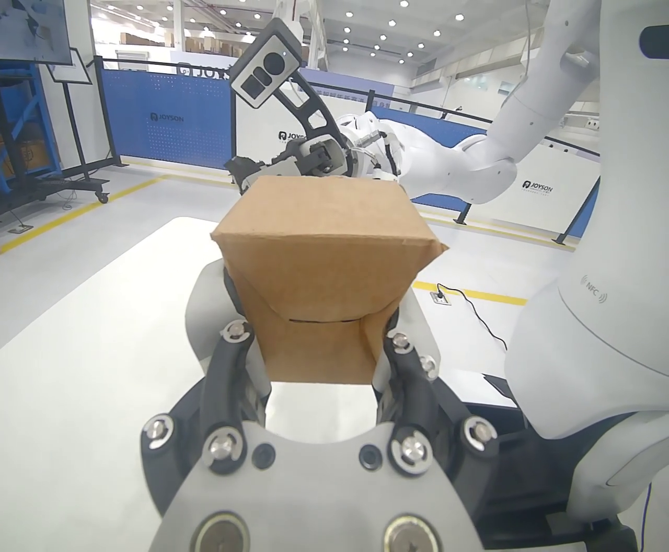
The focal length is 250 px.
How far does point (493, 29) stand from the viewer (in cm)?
397.6

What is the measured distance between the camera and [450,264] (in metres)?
2.15

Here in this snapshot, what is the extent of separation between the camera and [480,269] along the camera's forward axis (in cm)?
214.7

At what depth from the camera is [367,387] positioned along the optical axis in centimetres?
38.1

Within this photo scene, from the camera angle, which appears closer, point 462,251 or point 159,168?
point 462,251

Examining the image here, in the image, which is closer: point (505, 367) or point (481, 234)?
point (505, 367)

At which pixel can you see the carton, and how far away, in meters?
(318, 235), 0.079 meters

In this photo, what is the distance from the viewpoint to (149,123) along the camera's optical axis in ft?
9.03

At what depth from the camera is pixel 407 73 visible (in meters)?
4.84

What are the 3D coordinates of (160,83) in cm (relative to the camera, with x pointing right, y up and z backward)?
(-170.7, 211.3, -251.3)

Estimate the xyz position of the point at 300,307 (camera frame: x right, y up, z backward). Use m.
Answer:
(-0.008, -0.011, -0.101)

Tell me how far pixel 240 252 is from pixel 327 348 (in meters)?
0.06

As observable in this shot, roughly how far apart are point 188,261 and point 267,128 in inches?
107.52

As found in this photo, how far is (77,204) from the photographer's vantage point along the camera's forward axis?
78.62 inches

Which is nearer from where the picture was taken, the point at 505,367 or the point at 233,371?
the point at 233,371

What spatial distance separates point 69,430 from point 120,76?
3767mm

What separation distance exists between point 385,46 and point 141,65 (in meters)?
4.47

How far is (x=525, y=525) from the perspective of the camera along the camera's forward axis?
0.49 m
